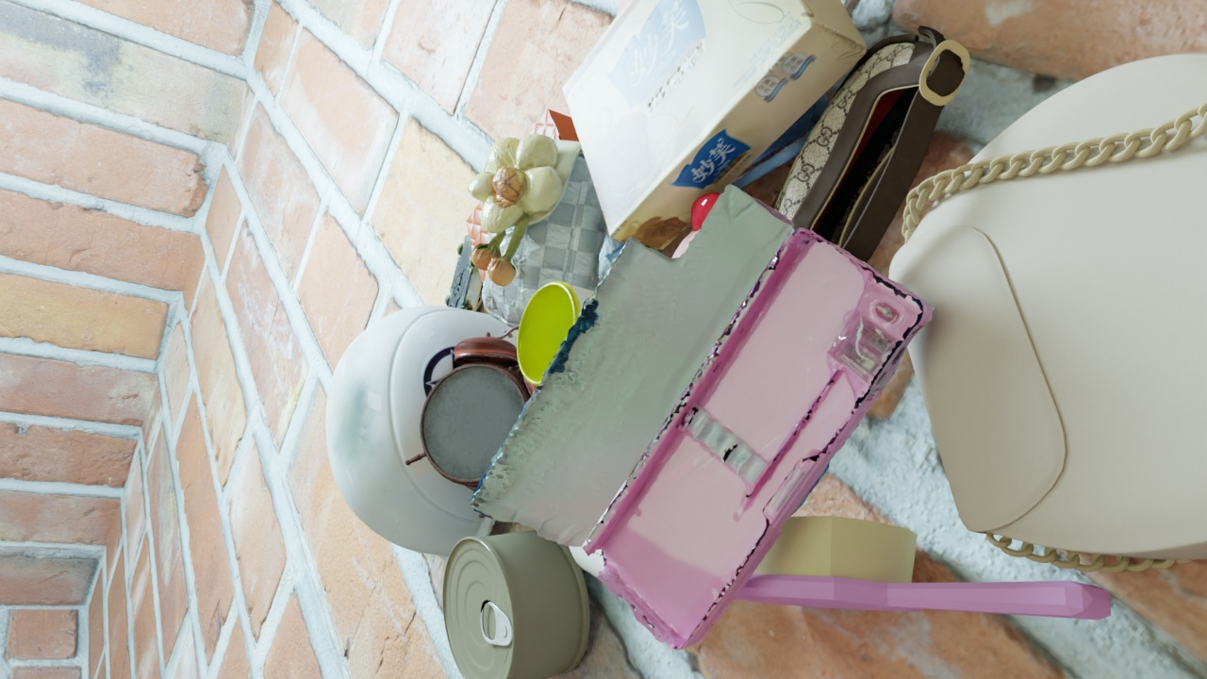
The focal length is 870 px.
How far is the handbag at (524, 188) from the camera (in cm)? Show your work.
Edges: (561, 113), (472, 265)
Physical size ≈ 17.9 cm
Size in the image = √((561 − 472)² + (265 − 113)²) = 176 px
Distance from the camera = focal length × physical size / size in the image = 870 × 17.9 / 176 = 88.5 cm
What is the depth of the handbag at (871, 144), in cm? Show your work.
Edges: (930, 28), (822, 238)
Physical size ≈ 13.8 cm
Size in the image = √((930 − 822)² + (238 − 28)²) = 236 px
Distance from the camera = focal length × physical size / size in the image = 870 × 13.8 / 236 = 50.9 cm
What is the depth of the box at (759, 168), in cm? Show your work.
Edges: (598, 261), (823, 113)
Physical size ≈ 20.9 cm
Size in the image = √((823 − 598)² + (261 − 113)²) = 269 px
Distance from the camera = focal length × physical size / size in the image = 870 × 20.9 / 269 = 67.6 cm
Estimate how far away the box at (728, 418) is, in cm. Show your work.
Edges: (839, 247), (607, 588)
Physical size ≈ 22.4 cm
Size in the image = √((839 − 607)² + (588 − 247)²) = 412 px
Distance from the camera = focal length × physical size / size in the image = 870 × 22.4 / 412 = 47.3 cm
